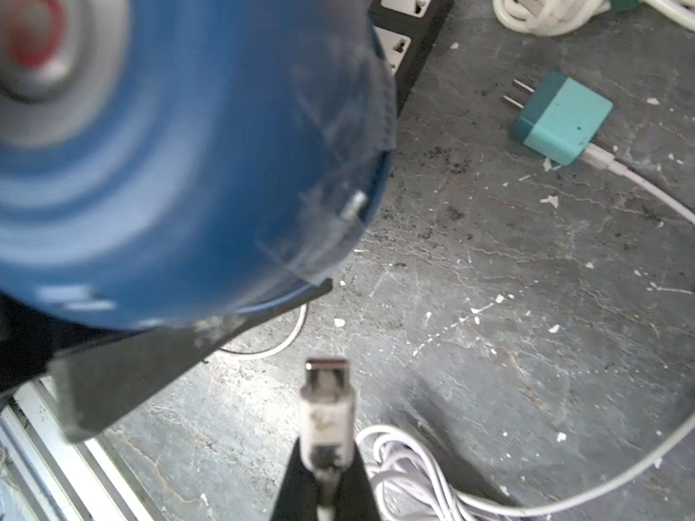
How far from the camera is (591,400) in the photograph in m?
0.246

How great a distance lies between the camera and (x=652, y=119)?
256 mm

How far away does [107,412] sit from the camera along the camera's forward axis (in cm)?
9.3

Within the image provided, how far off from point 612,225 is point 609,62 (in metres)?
0.110

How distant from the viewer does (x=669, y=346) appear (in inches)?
9.49

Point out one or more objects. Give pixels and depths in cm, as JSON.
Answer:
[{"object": "rail", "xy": [116, 479], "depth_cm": 30.8}]

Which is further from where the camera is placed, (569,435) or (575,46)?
(575,46)

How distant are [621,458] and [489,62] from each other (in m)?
0.261

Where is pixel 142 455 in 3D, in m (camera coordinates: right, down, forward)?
(-0.166, 0.146, 0.305)

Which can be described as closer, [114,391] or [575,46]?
[114,391]

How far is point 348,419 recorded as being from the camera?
0.244ft

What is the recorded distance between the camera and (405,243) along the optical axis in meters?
0.281

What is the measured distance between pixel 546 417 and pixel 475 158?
0.169m

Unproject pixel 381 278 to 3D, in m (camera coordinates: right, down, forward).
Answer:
(0.024, 0.012, 0.282)

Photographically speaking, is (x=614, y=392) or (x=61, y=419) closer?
(x=61, y=419)

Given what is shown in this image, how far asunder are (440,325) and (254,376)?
144 millimetres

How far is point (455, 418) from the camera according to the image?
0.856ft

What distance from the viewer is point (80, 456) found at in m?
0.317
